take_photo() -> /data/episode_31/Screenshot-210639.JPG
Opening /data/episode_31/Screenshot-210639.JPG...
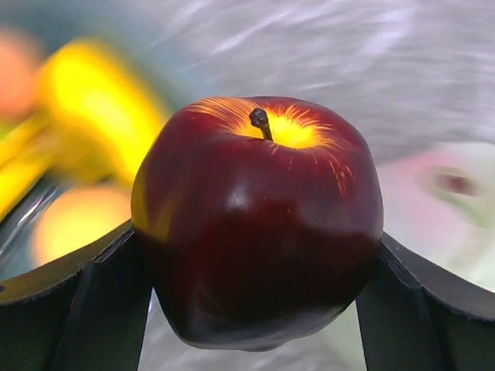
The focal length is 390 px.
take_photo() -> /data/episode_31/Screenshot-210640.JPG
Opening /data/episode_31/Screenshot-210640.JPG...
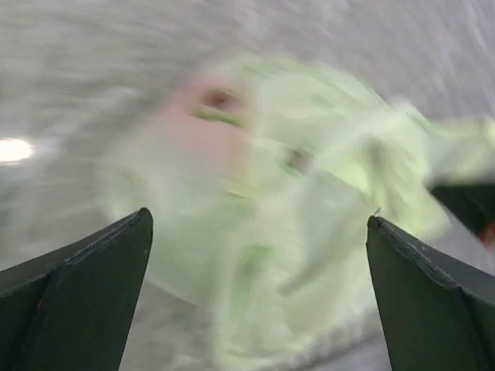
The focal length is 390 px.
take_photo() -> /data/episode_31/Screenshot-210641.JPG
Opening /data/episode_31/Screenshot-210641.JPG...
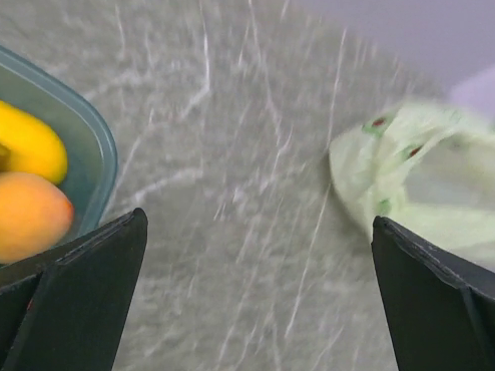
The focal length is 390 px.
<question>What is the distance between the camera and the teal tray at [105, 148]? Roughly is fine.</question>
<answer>38 centimetres</answer>
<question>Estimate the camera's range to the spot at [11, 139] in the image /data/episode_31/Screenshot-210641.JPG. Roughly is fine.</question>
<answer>36 centimetres</answer>
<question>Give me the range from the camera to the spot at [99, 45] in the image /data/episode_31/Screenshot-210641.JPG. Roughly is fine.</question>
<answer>50 centimetres</answer>
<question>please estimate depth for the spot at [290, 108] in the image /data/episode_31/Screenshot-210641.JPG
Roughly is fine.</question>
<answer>65 centimetres</answer>
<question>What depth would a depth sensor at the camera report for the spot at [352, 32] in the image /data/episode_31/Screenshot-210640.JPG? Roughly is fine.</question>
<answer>50 centimetres</answer>
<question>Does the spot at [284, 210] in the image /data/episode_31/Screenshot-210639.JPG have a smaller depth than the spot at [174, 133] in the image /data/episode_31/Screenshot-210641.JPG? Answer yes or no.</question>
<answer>Yes</answer>
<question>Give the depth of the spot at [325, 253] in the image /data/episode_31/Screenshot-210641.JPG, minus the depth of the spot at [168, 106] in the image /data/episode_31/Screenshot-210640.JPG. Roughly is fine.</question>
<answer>21 centimetres</answer>
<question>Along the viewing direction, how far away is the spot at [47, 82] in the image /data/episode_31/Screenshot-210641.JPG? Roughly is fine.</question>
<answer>37 centimetres</answer>
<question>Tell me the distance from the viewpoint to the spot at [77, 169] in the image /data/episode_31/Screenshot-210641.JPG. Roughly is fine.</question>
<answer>43 centimetres</answer>
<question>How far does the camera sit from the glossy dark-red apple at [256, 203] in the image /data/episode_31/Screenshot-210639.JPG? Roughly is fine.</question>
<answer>9 centimetres</answer>
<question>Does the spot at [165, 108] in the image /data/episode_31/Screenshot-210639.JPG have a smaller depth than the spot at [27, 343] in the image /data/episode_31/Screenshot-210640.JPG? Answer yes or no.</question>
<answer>No</answer>
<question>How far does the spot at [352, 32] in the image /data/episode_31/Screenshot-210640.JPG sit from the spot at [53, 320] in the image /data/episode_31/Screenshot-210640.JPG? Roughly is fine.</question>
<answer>50 centimetres</answer>
